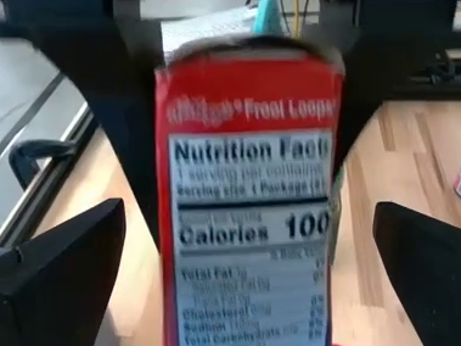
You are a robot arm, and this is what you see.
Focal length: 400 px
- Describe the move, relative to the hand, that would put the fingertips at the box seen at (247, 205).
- 0.003 metres left; 0.015 metres up; 0.021 metres back
